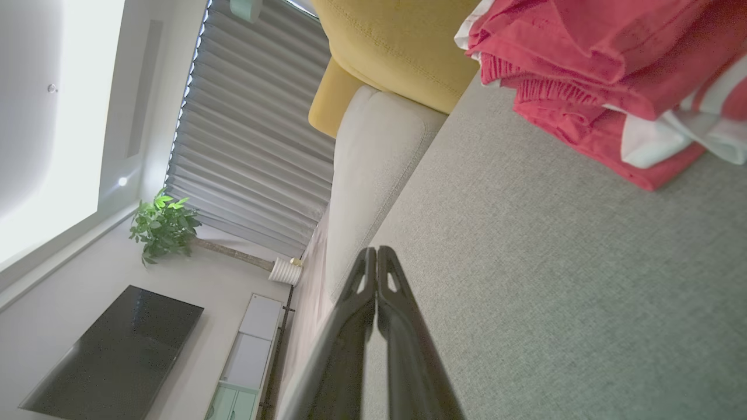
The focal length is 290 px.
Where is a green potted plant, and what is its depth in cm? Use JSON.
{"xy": [164, 227], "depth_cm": 322.8}
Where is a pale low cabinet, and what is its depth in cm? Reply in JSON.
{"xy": [245, 350], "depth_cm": 251.1}
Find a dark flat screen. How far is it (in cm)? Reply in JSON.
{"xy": [117, 350], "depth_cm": 226.6}
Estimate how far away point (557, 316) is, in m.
0.158
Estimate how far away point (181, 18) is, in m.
3.014
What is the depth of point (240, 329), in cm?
264.0
